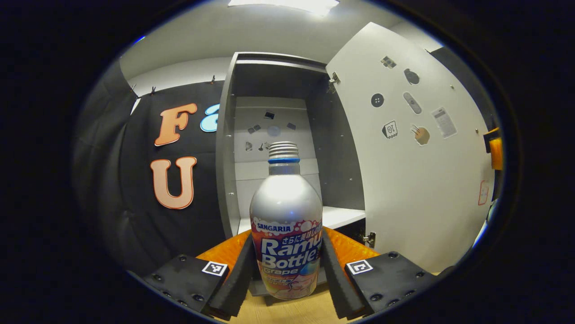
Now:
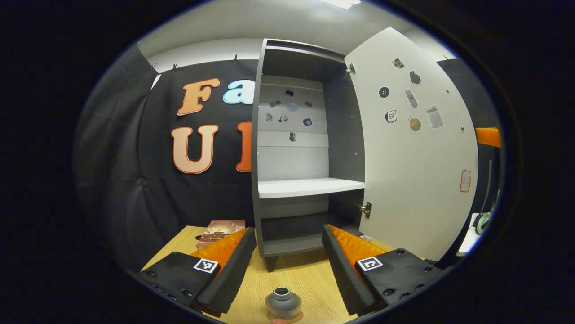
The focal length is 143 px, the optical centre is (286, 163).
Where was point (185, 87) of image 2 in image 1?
[162, 114]
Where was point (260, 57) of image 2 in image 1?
[228, 75]
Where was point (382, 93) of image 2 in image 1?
[374, 102]
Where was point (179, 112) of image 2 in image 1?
[156, 143]
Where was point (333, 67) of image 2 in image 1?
[314, 79]
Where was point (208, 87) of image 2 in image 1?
[185, 113]
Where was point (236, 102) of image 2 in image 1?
[213, 130]
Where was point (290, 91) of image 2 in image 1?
[270, 113]
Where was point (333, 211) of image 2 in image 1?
hidden
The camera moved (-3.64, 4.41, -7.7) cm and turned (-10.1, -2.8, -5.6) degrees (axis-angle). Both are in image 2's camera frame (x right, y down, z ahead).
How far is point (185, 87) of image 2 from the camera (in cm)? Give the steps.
Match in image 1: (162, 114)
Lens distortion: too large to triangulate
Depth by eye: about 66.7 cm
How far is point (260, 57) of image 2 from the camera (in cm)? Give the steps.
Match in image 1: (228, 75)
Lens distortion: too large to triangulate
Depth by eye: about 33.2 cm
